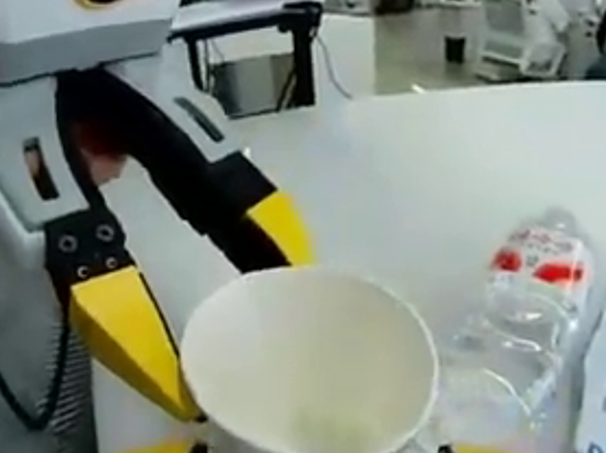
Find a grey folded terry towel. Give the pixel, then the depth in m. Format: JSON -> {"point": null, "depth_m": null}
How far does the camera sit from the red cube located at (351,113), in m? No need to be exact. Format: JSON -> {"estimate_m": null}
